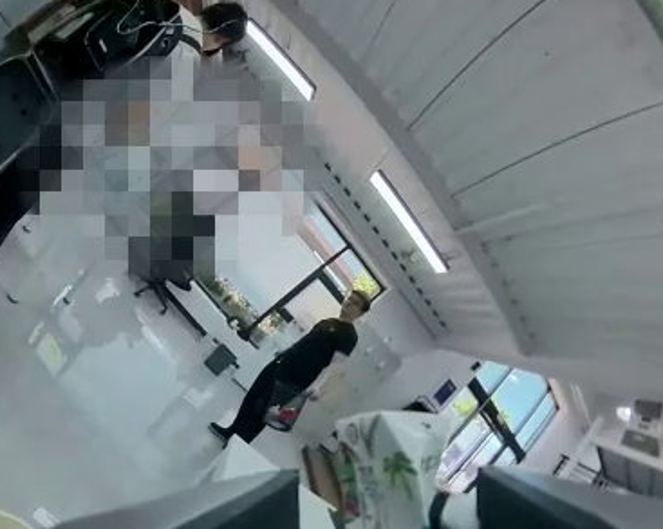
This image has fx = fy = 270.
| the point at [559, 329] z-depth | 2.02m |
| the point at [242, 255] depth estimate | 4.11m |
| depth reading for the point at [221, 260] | 4.03m |
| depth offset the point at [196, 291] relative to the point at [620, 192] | 2.58m |
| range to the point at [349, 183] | 3.86m |
